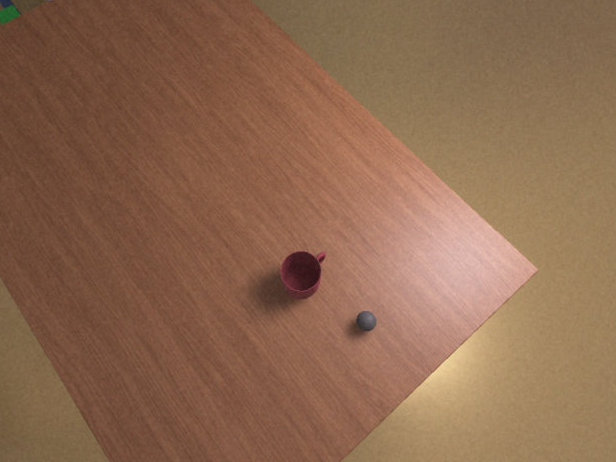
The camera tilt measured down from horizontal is 68°.
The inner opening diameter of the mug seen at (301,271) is 8.5 cm.
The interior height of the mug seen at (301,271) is 7.5 cm.
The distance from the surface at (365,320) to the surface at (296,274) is 18.7 cm.
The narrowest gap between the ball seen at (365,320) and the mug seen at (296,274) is 10.3 cm.
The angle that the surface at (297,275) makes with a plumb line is 90°.
